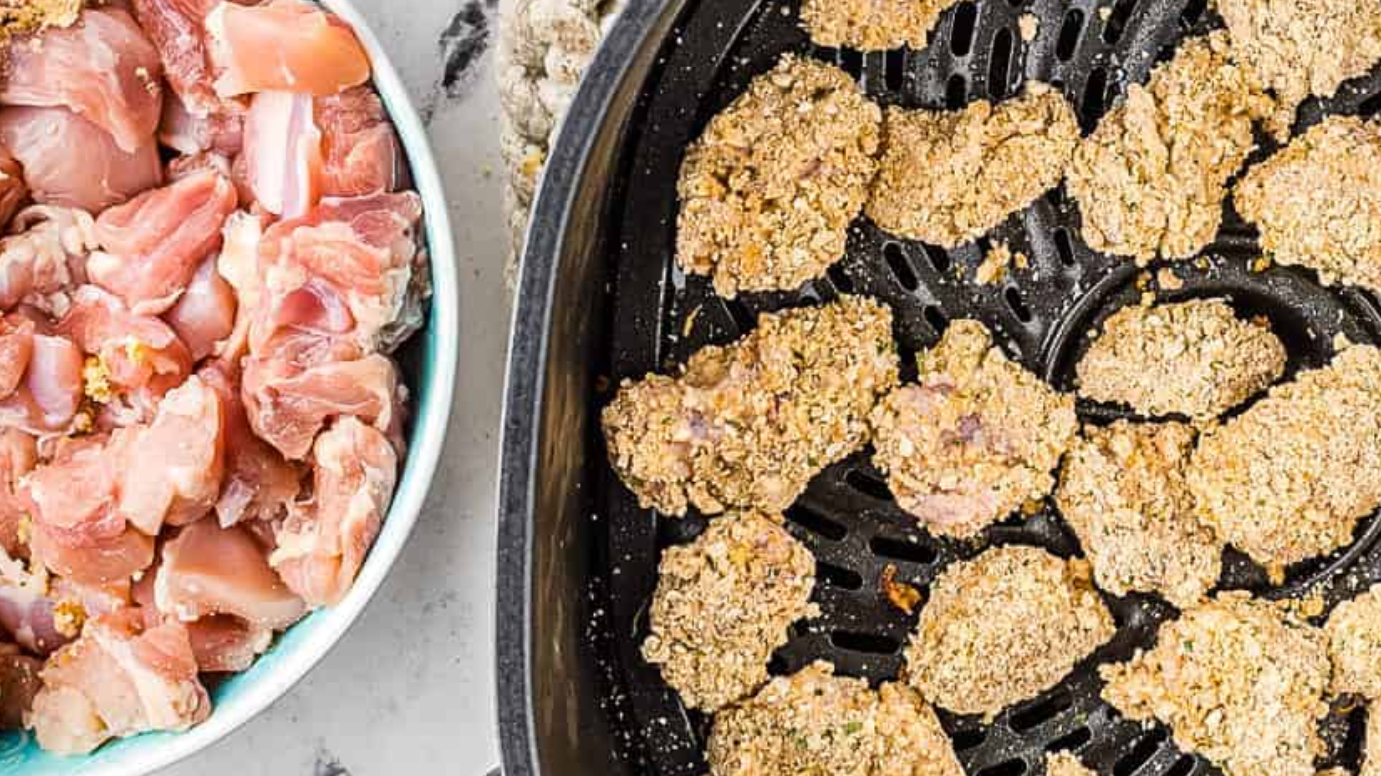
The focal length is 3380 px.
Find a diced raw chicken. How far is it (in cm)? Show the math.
Location: (336, 510)
Opposite edges: (303, 601), (370, 425)
Apparent size = √((370 - 303)² + (601 - 425)²) = 188 px
True size ≈ 2.9 cm
Distance = focal length × true size / apparent size = 3380 × 2.9 / 188 = 52.1 cm
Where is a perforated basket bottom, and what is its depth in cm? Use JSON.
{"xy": [1055, 318], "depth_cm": 53.7}
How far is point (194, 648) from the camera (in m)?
0.537
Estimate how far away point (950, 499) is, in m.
0.531
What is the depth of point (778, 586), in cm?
52.8
